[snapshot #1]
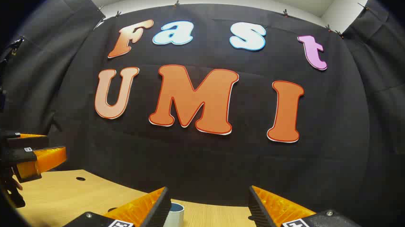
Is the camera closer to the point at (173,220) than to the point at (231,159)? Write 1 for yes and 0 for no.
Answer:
1
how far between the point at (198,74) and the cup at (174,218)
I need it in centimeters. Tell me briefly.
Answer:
Approximately 60.2 centimetres.
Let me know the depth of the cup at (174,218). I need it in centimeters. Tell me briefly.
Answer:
Close to 31.4 centimetres.
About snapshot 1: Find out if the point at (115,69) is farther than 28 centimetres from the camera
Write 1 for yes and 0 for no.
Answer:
1
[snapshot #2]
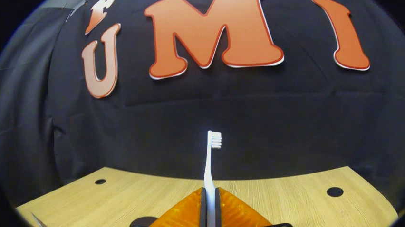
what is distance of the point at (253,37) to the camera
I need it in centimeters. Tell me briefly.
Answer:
30.8 centimetres or so.
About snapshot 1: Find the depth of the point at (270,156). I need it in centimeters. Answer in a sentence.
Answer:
It's about 56.0 centimetres away.
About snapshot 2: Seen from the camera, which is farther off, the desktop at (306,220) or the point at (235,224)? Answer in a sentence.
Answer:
The desktop at (306,220) is farther.
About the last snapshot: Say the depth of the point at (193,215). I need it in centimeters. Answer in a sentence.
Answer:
The point at (193,215) sits about 8.2 centimetres away.
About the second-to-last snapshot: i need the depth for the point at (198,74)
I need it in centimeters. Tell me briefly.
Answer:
Looks like 63.2 centimetres.
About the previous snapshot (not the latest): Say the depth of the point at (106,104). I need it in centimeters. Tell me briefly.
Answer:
Estimated at 66.4 centimetres.
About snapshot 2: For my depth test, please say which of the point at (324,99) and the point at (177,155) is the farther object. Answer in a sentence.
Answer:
The point at (177,155) is farther.
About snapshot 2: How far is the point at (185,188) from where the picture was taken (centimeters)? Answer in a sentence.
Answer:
The depth is 43.3 centimetres.
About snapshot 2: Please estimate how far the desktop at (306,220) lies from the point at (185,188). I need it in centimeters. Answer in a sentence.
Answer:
They're about 37.6 centimetres apart.
